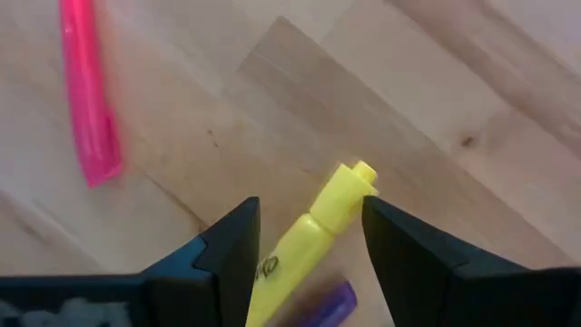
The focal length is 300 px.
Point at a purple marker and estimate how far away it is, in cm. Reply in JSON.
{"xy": [329, 304], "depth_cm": 13.2}
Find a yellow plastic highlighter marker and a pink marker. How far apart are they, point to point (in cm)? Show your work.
Yellow plastic highlighter marker: pixel (312, 231), depth ≈ 12.0 cm
Pink marker: pixel (88, 91), depth ≈ 11.9 cm
Gap in the image plane ≈ 10.7 cm
Depth gap = 12.0 - 11.9 = 0.1 cm
Distance = sqrt(gap in the image plane^2 + depth gap^2) = sqrt(10.7^2 + 0.1^2) = 10.7 cm
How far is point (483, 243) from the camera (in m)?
0.130
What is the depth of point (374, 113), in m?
0.125
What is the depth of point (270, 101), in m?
0.125
